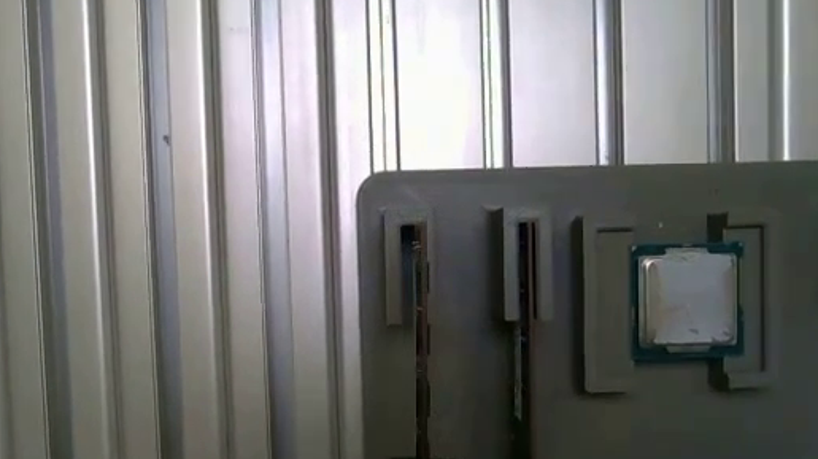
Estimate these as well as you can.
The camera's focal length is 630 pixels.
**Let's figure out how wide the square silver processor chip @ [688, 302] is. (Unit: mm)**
About 32 millimetres.

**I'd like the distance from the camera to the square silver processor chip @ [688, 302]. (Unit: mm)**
About 200 millimetres.

